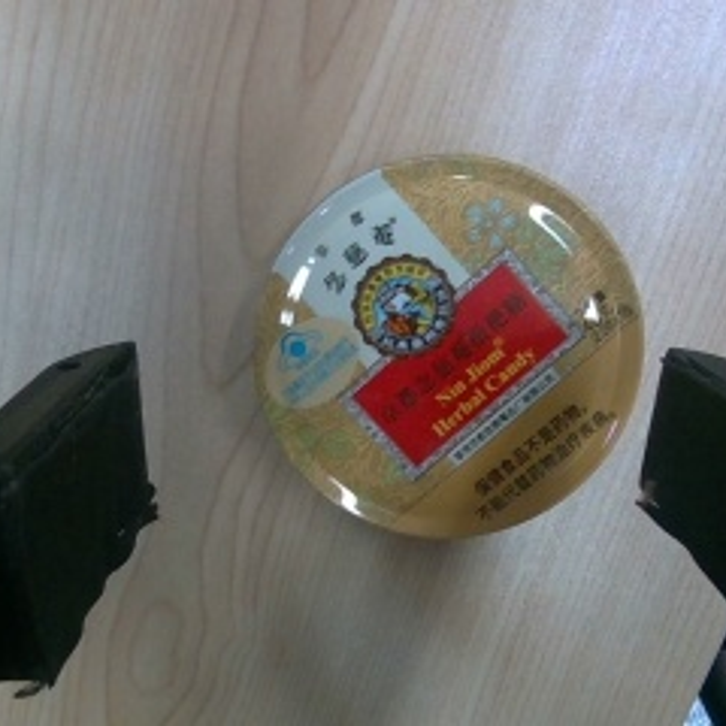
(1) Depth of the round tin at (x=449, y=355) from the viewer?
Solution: 118 mm
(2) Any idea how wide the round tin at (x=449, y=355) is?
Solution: 68 mm
